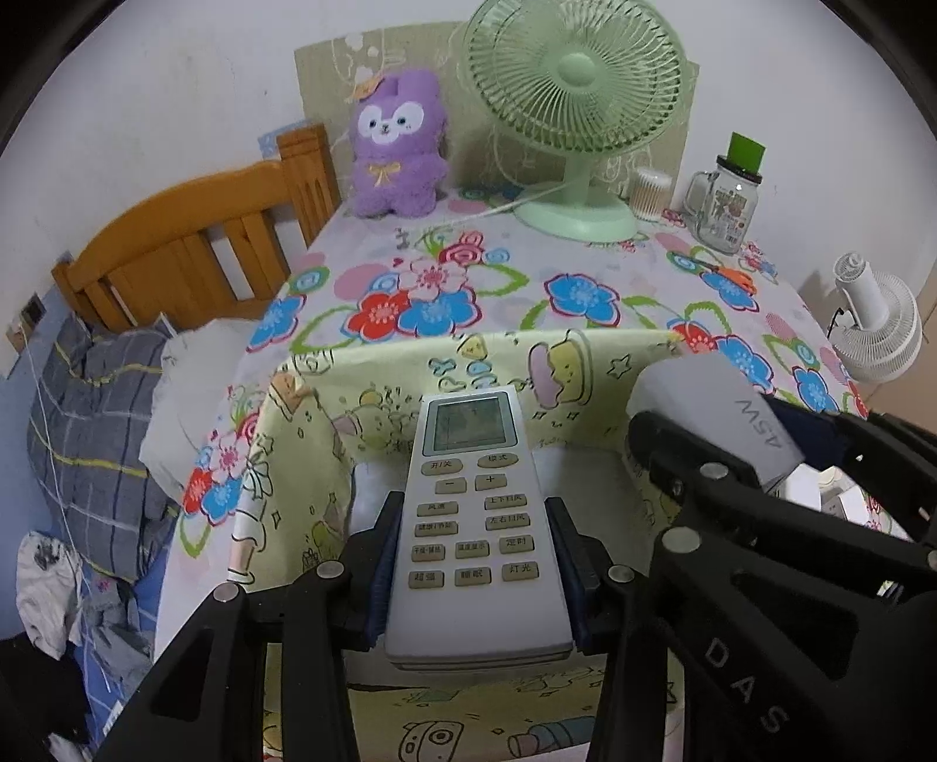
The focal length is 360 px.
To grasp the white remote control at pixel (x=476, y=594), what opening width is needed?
0.042m
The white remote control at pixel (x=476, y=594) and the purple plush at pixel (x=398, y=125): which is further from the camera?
The purple plush
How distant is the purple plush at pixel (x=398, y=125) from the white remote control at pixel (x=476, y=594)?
0.485m
